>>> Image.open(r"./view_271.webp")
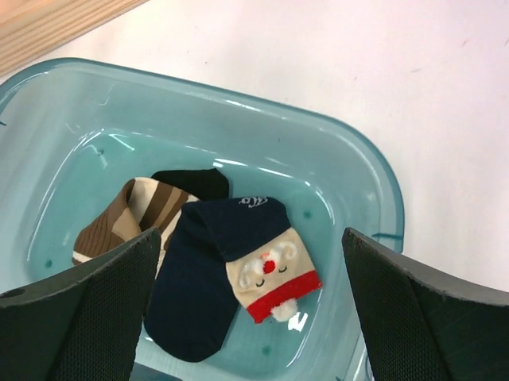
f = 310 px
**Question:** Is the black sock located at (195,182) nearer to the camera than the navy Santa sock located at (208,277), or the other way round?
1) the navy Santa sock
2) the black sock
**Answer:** 1)

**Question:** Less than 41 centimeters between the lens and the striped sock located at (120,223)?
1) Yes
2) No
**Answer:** 1)

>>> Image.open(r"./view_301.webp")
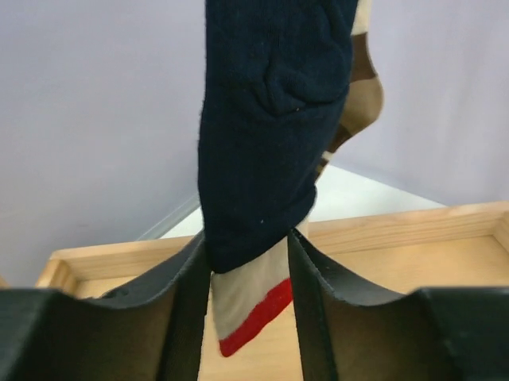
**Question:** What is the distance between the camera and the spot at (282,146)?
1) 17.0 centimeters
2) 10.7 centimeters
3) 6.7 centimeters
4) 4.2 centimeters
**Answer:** 2)

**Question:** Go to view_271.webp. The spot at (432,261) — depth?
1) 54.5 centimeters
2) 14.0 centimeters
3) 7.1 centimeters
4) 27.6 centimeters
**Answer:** 4)

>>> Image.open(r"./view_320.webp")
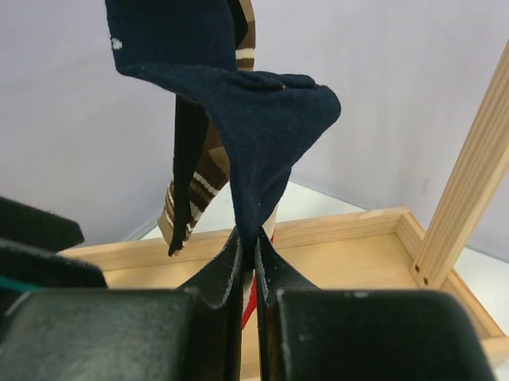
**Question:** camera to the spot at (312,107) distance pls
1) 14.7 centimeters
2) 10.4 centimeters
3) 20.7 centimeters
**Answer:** 1)

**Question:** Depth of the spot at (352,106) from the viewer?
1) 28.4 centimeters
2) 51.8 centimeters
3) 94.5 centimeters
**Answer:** 2)

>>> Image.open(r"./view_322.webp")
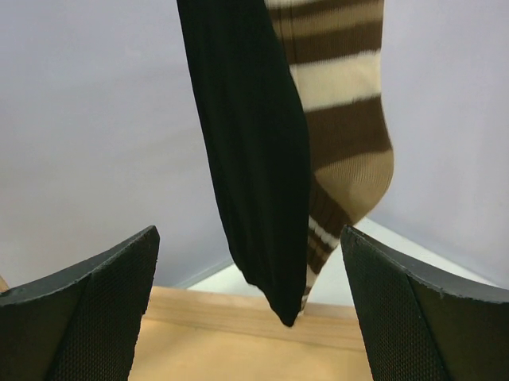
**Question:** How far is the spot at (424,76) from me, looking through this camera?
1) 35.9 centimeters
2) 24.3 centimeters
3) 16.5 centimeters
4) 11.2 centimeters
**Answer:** 1)

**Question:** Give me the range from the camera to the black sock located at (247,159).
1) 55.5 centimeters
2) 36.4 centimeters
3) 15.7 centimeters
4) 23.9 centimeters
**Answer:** 3)

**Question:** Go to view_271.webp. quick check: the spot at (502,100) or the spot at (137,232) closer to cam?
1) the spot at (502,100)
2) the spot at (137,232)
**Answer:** 2)

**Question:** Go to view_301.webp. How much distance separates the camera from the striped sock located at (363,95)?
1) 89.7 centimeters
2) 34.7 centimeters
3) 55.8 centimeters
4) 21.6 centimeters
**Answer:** 4)

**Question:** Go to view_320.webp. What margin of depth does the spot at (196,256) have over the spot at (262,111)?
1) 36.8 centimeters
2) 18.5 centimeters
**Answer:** 1)

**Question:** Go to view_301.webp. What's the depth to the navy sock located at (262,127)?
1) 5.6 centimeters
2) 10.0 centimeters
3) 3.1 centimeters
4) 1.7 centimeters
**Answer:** 2)

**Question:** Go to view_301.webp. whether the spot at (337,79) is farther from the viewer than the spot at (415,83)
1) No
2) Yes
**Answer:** 1)

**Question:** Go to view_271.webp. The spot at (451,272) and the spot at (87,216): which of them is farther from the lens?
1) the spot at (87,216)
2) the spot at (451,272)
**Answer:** 1)

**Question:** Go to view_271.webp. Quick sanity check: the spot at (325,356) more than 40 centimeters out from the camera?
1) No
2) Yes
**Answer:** 1)

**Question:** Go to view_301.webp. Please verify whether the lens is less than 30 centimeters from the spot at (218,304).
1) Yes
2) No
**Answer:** 1)

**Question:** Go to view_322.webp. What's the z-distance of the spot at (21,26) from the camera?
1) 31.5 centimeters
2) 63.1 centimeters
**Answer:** 1)

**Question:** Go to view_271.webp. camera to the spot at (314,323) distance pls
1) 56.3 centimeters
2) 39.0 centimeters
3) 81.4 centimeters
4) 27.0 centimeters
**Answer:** 4)

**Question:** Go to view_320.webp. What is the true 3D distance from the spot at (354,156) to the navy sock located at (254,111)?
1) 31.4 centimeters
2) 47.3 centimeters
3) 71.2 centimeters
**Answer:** 2)

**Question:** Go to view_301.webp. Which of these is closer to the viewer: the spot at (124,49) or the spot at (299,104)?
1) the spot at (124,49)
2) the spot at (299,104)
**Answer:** 2)

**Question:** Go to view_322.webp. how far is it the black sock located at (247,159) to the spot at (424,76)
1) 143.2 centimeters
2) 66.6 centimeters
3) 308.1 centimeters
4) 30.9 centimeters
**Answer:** 4)

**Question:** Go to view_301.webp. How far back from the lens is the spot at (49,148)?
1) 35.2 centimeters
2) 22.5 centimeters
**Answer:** 1)

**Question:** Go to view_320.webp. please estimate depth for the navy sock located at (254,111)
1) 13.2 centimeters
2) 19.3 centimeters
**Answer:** 1)

